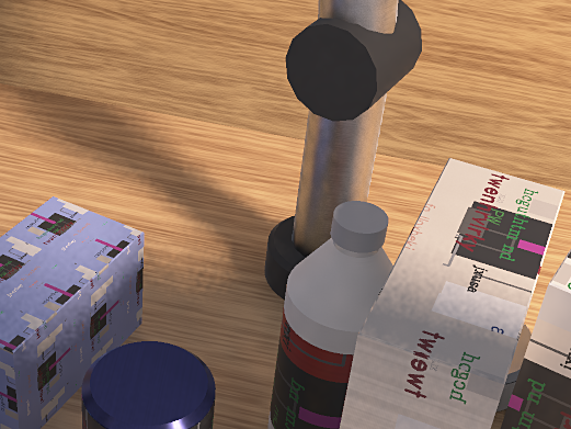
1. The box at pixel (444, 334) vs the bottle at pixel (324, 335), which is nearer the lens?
box
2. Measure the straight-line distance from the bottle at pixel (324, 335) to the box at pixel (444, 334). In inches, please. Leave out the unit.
6.0
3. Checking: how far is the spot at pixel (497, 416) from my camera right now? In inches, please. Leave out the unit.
26.5
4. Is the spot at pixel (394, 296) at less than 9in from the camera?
No.
